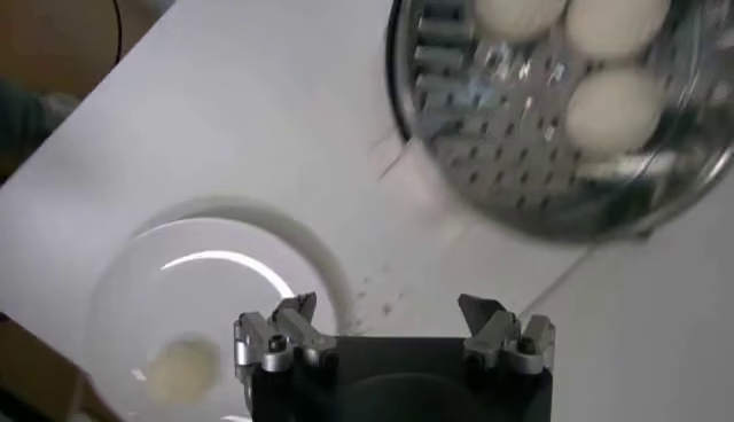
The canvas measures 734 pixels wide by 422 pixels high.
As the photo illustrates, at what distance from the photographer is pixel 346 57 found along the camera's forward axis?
457 mm

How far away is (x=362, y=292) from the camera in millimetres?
518

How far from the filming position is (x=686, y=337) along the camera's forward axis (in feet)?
1.823

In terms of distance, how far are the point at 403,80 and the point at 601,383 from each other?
541mm

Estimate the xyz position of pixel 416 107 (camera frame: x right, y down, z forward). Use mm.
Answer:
(39, -93, 328)

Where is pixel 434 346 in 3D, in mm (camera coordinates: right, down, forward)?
(27, 56, 162)

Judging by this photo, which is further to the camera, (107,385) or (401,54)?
(107,385)

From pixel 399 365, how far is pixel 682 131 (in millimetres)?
361

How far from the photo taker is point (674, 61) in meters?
0.350

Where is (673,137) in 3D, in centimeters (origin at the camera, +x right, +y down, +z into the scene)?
(27.9, -7.2, 34.8)

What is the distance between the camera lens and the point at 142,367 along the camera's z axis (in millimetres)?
500

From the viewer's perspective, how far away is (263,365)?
0.140m

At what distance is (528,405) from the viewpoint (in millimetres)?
129

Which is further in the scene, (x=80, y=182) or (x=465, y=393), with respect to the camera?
(x=80, y=182)

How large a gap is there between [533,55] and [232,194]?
1.194ft

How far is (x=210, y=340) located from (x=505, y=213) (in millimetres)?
405

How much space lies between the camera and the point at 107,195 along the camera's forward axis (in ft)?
1.487

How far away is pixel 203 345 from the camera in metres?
0.502

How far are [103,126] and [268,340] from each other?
42.5cm

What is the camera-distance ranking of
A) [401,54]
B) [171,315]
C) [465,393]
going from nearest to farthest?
[465,393] → [401,54] → [171,315]

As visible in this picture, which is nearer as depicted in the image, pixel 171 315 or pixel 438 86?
pixel 438 86

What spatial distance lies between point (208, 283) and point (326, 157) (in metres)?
0.221

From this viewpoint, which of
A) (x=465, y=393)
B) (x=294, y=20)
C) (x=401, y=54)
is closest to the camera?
(x=465, y=393)
